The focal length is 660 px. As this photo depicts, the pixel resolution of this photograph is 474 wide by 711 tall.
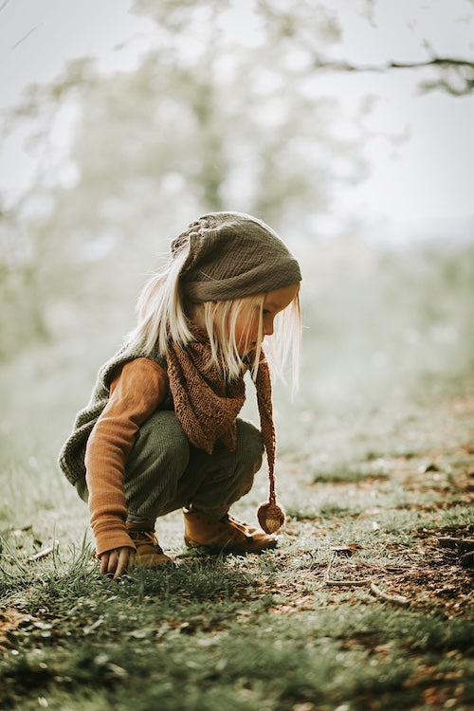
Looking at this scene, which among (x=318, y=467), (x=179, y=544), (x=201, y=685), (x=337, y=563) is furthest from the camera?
(x=318, y=467)

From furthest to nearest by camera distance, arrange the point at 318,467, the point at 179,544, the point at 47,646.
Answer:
the point at 318,467
the point at 179,544
the point at 47,646

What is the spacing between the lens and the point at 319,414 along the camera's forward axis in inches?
211

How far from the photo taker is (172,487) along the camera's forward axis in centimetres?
215

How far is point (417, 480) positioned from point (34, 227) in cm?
859

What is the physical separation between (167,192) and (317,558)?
8773 millimetres

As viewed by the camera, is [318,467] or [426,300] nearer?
[318,467]

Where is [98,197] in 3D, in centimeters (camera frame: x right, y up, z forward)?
(-220, 251, 1048)

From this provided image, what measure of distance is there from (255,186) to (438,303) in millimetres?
3363

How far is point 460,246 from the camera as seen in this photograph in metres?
10.6

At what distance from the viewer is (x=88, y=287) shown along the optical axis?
12.2 meters

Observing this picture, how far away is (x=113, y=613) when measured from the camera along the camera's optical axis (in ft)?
5.47

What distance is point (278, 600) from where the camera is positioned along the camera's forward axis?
179 centimetres

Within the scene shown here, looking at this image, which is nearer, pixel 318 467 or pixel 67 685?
pixel 67 685

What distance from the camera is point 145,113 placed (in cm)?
1003

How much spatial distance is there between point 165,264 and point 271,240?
1.32ft

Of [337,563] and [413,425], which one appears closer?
[337,563]

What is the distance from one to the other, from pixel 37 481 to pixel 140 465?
1.66 m

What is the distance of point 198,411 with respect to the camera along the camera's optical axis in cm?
214

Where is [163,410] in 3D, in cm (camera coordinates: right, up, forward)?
(-24, -18, 220)

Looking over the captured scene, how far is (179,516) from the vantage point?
10.0 feet

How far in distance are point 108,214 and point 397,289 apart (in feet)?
15.5

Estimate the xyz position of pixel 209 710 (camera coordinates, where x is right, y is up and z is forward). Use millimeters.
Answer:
(-49, -647, 1204)
